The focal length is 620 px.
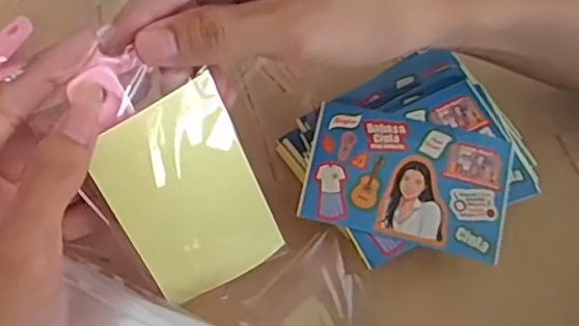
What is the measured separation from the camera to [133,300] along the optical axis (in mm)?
260

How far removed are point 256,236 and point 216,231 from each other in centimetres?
2.1

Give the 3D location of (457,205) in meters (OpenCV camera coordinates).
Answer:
(0.074, 0.020, 0.302)

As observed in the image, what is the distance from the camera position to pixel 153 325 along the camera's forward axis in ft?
0.844

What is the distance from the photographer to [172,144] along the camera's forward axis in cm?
24.6

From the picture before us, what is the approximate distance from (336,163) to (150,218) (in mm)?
96

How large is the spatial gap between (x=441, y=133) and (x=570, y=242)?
9.1 cm

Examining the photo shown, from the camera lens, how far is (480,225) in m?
0.300

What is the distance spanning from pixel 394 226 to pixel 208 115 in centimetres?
10.4

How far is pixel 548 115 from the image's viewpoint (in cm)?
35.6

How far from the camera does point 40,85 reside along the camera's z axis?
0.706 feet

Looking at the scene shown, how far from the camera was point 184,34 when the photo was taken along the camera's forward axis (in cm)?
22.7

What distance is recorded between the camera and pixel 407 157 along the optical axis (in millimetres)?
305

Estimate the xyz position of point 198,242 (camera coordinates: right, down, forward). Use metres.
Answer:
(-0.040, 0.034, 0.264)

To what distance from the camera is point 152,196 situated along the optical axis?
9.75 inches

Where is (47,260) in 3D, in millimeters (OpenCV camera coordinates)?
(-83, 33, 201)

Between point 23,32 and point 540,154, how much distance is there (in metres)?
0.282
